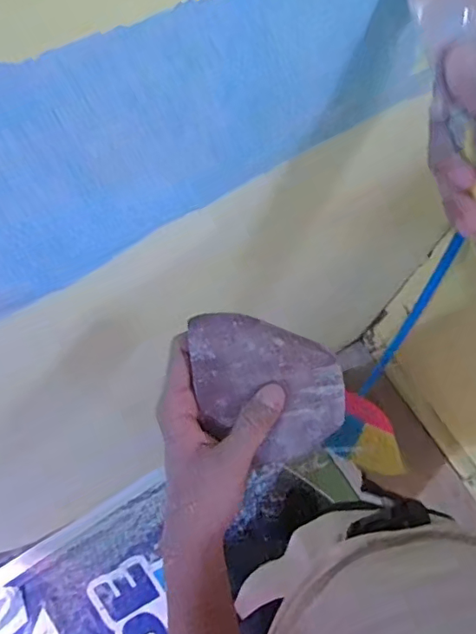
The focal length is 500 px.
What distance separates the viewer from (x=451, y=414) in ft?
5.066

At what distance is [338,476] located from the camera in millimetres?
1543

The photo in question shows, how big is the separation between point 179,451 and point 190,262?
89.8cm

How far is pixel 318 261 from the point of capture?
65.48 inches

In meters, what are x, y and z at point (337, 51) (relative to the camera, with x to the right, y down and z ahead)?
(0.059, -0.157, 0.290)

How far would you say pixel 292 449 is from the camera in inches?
13.52

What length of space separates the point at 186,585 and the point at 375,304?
4.777ft

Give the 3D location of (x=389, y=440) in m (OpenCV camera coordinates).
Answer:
(0.443, 0.359, 1.520)

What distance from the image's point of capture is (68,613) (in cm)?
142.8

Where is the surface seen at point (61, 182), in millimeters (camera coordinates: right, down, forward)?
(-91, -70, 253)

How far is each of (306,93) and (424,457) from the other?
146.6 cm

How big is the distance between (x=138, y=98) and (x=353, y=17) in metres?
0.133

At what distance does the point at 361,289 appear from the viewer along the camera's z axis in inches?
66.22

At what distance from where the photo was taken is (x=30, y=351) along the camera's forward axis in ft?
4.208

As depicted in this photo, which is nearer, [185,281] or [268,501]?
[185,281]

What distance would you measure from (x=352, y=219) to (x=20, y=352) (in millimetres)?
1053

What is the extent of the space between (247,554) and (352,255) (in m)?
0.957

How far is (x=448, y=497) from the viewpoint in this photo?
1537 millimetres

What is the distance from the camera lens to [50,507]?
1.333 m

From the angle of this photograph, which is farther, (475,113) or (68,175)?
(475,113)

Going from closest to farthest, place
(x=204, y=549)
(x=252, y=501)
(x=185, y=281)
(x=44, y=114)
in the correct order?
1. (x=44, y=114)
2. (x=204, y=549)
3. (x=185, y=281)
4. (x=252, y=501)

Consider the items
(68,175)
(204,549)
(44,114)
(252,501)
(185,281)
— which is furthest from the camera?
(252,501)

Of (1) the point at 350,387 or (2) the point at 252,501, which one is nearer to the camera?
(2) the point at 252,501
